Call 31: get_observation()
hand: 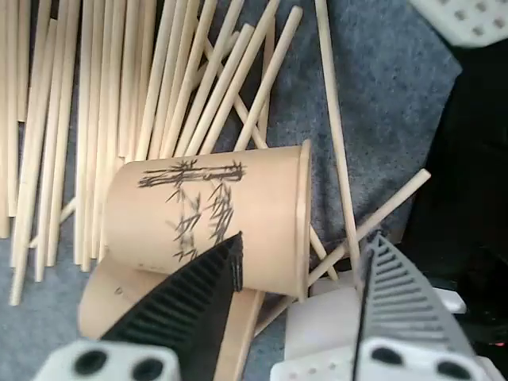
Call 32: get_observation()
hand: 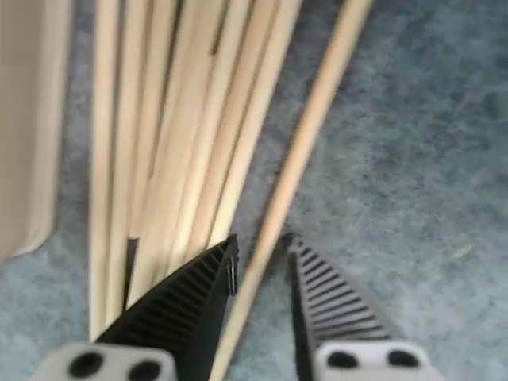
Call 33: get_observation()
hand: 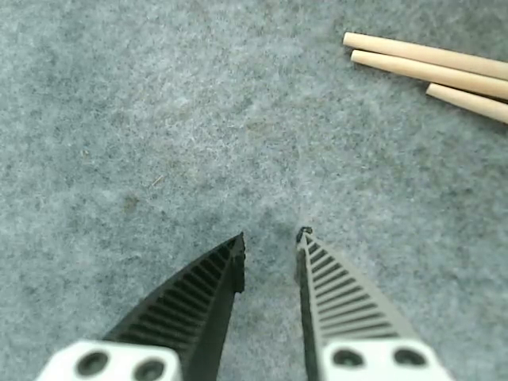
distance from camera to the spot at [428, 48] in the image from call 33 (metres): 0.125
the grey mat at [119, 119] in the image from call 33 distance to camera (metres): 0.139
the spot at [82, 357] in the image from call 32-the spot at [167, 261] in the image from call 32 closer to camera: spot at [82, 357] in the image from call 32
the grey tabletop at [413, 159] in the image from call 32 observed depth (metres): 0.104
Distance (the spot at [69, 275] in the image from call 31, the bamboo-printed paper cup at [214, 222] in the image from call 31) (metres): 0.150
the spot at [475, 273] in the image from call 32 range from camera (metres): 0.119
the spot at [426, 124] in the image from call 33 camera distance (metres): 0.126
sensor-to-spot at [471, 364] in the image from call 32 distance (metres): 0.135
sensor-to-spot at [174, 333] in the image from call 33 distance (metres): 0.082
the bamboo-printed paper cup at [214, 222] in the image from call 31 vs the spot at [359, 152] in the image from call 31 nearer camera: bamboo-printed paper cup at [214, 222] in the image from call 31
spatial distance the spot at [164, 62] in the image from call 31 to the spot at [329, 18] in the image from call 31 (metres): 0.090
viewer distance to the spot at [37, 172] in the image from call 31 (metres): 0.222
